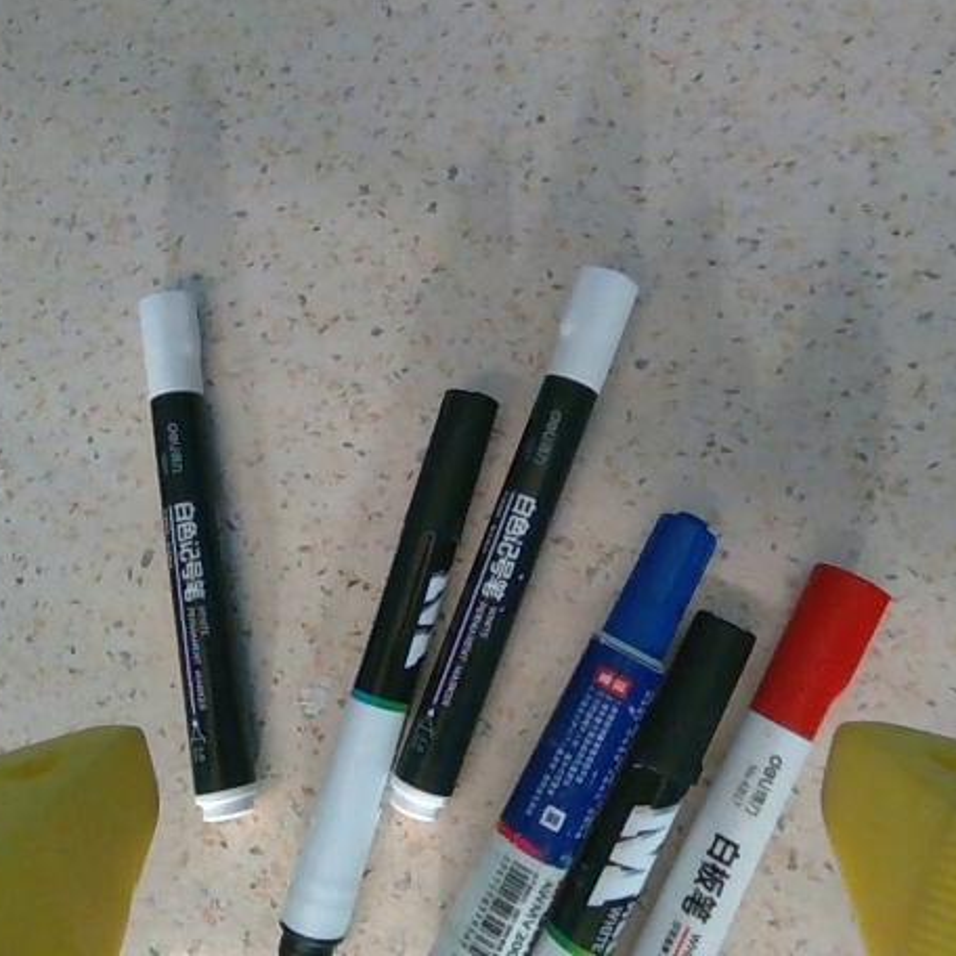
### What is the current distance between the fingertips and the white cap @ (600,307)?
14.1 cm

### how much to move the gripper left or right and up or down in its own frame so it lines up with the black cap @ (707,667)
right 5.2 cm / down 5.4 cm

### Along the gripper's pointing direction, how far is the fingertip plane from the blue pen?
6.9 cm

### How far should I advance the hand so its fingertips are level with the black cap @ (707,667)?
8.1 cm

